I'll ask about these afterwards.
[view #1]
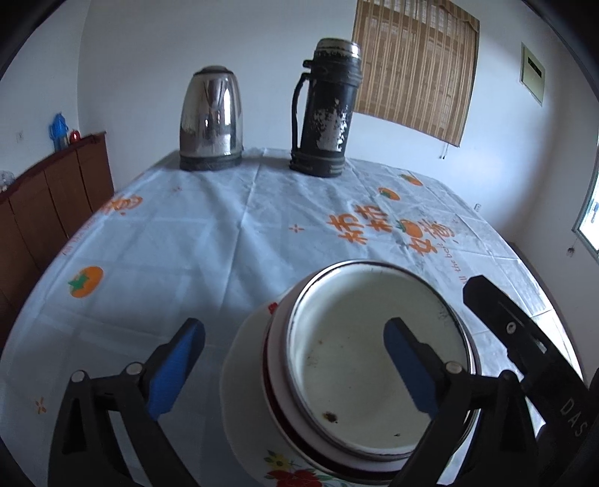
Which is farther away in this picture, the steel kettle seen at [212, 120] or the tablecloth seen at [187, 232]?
The more distant is the steel kettle.
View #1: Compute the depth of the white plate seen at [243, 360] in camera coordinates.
Depth: 4.9 in.
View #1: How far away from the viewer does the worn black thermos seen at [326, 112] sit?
The worn black thermos seen at [326, 112] sits about 16.0 in away.
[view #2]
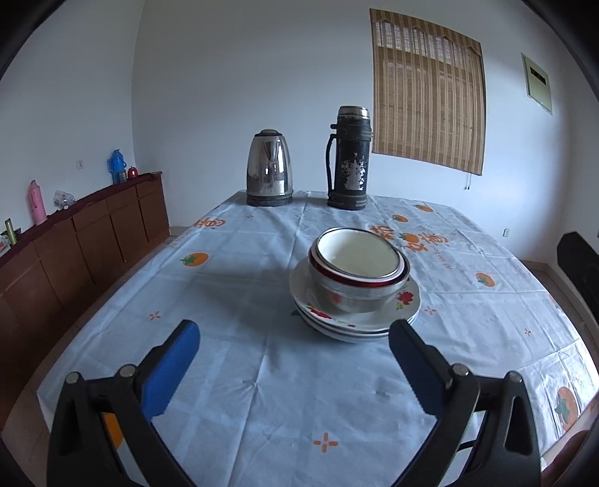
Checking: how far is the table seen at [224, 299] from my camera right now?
12.8 in or so.
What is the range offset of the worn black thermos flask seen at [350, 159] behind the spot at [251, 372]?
By about 16.1 in.
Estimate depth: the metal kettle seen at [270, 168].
Looks like 26.9 in.
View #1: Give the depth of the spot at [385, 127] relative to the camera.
Looks like 60.4 in.
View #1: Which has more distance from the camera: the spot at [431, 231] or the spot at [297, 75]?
The more distant is the spot at [297, 75].
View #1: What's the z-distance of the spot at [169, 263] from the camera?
It's 9.4 in away.
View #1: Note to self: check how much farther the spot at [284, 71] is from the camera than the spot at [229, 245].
Roughly 38.6 in.
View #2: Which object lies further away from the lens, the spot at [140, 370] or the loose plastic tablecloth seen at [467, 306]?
The loose plastic tablecloth seen at [467, 306].
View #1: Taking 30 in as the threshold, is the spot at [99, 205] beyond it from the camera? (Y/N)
Y
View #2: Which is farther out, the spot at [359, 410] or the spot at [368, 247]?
The spot at [368, 247] is farther.
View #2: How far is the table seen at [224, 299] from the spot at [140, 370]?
They're about 10.4 in apart.
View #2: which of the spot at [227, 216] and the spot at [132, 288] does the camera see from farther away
The spot at [227, 216] is further away.
